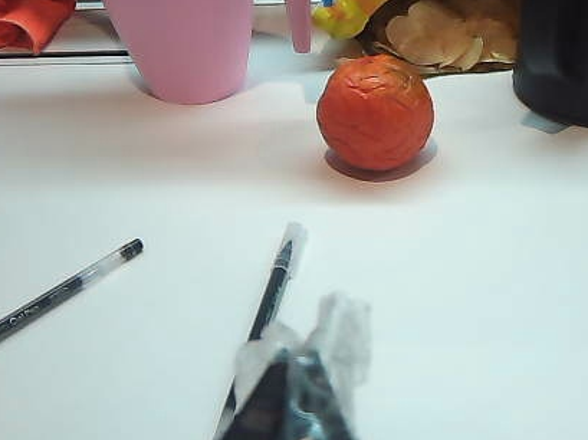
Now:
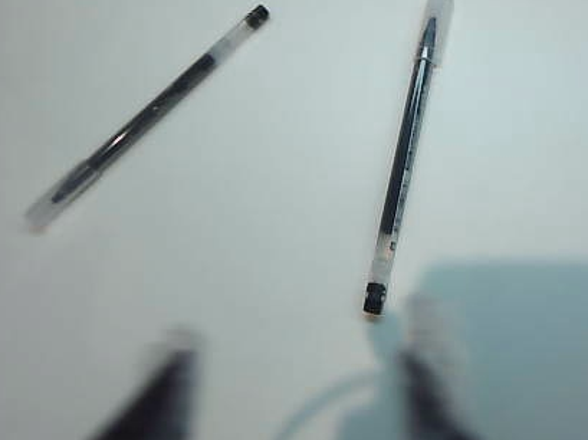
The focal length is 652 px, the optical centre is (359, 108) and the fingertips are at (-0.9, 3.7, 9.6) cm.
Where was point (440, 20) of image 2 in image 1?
[296, 243]
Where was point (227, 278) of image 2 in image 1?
out of view
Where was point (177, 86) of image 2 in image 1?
[40, 303]
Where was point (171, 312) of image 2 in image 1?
out of view
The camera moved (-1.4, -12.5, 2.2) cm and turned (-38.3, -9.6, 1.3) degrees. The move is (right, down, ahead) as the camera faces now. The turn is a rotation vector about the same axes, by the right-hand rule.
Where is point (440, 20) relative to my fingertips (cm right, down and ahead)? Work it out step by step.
Same point in image 1: (296, 243)
Lens distortion: small
With the camera's turn undone = (296, 243) rotated by (38.3, 9.6, -1.3) degrees = (407, -219)
Shift in y = -219 − 20 = -239 px
Pixels from centre = -219 − 108 = -327 px
Depth = (focal length × move down − pixels from centre × move ahead) / shift = (652 × (-12.5) − (-327) × 2.2) / (-239) = (-8150 − (-719.4)) / (-239) = -7430.6 / (-239) = 31.1 cm
Right of the camera = (x − centre x) × depth / focal length = (440 − 359) × 31.1 / 652 = 3.9 cm
Down from the camera = (y − centre y) × depth / focal length = (20 − 108) × 31.1 / 652 = -4.2 cm
From the fingertips = (right, down, depth) − fingertips = (3.9, -4.2, 31.1) − (-0.9, 3.7, 9.6) = (4.8, -7.9, 21.5) cm
Is that point where the fingertips would close? no
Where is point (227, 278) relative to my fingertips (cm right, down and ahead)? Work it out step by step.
Same point in image 1: out of view, so can't triangulate
Estimated depth ≈ 28.0 cm
Right of the camera = (x − centre x) × depth / focal length = (227 − 359) × 28.0 / 652 = -5.7 cm
Down from the camera = (y − centre y) × depth / focal length = (278 − 108) × 28.0 / 652 = 7.3 cm
From the fingertips = (right, down, depth) − fingertips = (-5.7, 7.3, 28.0) − (-0.9, 3.7, 9.6) = (-4.8, 3.6, 18.4) cm
Is that point where the fingertips would close? no
